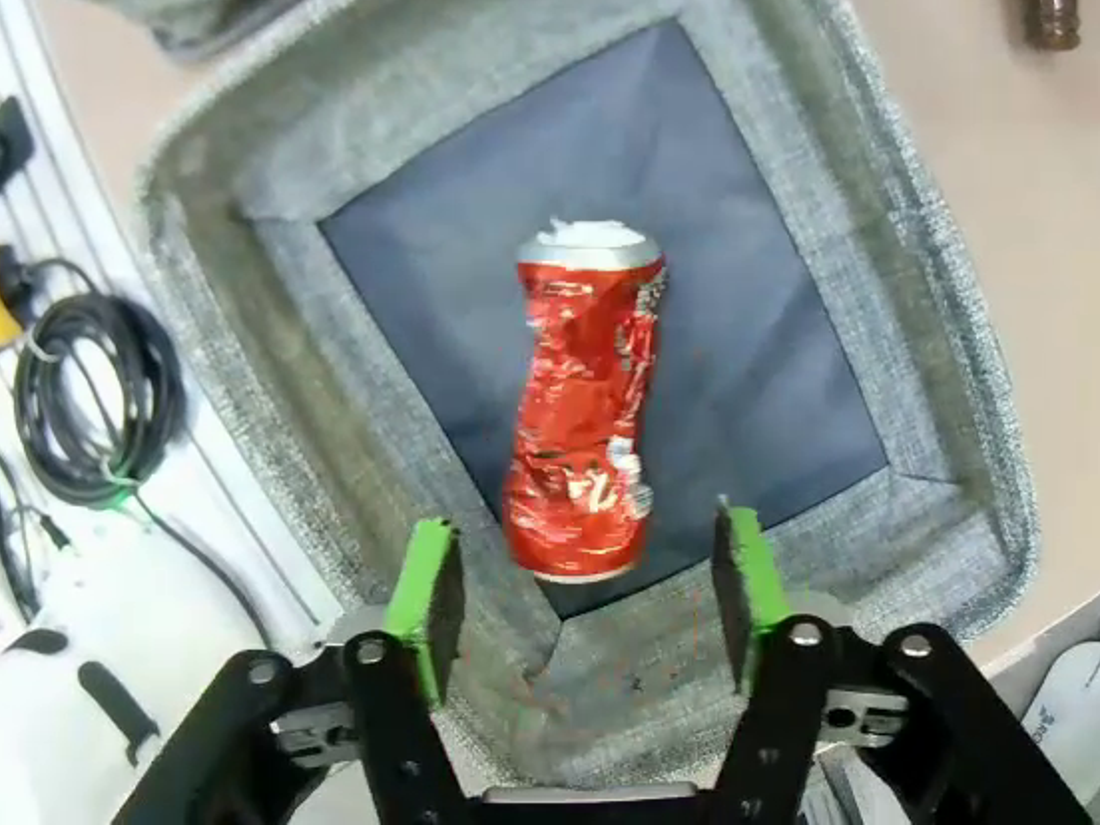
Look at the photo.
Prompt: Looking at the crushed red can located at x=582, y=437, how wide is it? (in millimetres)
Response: 40 mm

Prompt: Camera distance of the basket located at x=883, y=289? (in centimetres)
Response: 25.6 cm

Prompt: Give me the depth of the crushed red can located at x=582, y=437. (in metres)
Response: 0.235 m

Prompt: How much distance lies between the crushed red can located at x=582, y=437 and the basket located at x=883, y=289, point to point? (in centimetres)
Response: 12.8 cm

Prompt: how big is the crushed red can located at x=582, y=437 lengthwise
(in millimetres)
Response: 123 mm

